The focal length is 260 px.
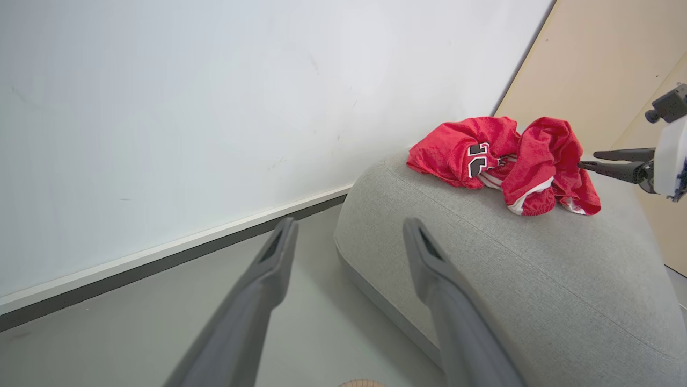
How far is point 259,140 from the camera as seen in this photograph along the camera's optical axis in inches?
21.11

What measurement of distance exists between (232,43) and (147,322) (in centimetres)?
49.9

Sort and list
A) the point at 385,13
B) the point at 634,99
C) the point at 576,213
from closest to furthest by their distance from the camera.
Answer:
the point at 576,213 → the point at 385,13 → the point at 634,99

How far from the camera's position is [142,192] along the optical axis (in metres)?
0.429

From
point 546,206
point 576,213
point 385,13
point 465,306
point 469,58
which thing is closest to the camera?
point 465,306

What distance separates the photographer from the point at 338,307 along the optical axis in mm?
591

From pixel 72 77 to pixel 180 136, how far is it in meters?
0.149

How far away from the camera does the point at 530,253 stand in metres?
0.365

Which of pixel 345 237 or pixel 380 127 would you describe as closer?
pixel 345 237

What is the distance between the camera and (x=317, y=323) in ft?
1.791

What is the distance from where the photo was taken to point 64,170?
335 mm

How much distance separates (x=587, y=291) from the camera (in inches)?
13.02

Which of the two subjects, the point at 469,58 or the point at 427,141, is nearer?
the point at 427,141

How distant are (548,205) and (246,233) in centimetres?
61.9

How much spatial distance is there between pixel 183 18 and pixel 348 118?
16.50 inches

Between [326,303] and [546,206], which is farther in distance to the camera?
[326,303]

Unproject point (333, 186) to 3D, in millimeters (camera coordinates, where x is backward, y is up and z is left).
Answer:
(-831, 59, 36)

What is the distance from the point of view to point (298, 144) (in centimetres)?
62.0

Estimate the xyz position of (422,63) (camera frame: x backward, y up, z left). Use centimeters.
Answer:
(-77.2, 42.3, -23.3)

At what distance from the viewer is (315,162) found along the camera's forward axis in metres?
0.703

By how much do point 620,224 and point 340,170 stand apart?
0.638 metres

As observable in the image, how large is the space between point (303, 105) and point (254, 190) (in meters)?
0.221

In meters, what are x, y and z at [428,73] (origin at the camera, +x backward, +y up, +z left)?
(-0.827, 0.419, -0.268)
